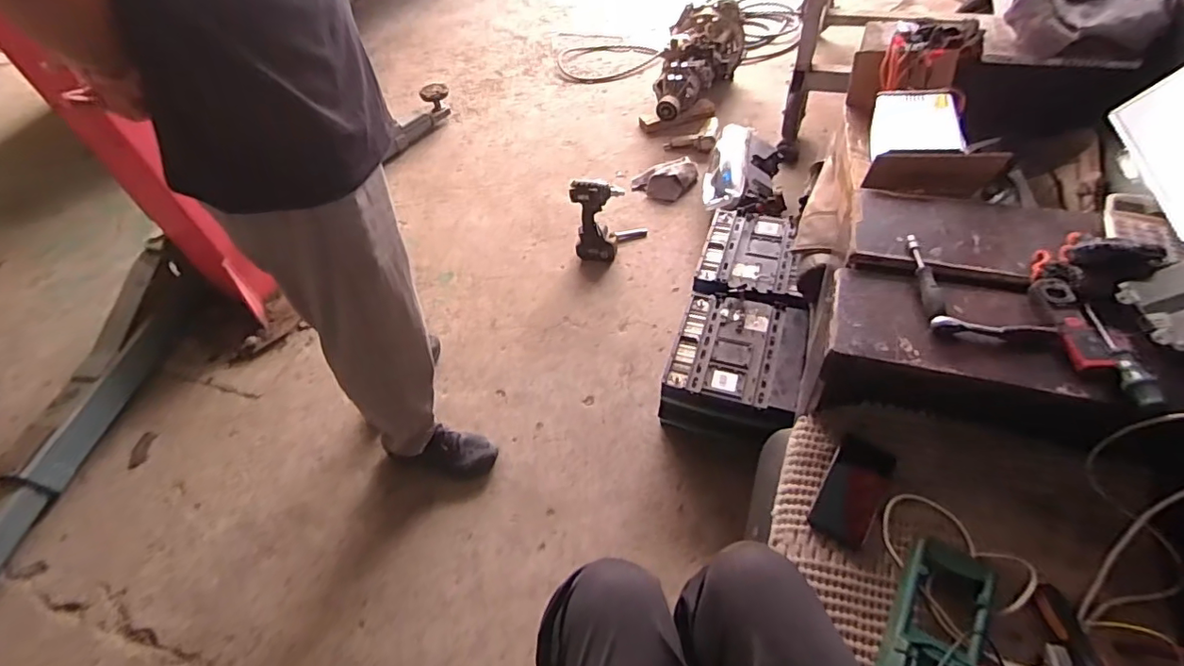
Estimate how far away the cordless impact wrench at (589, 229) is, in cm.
165.1
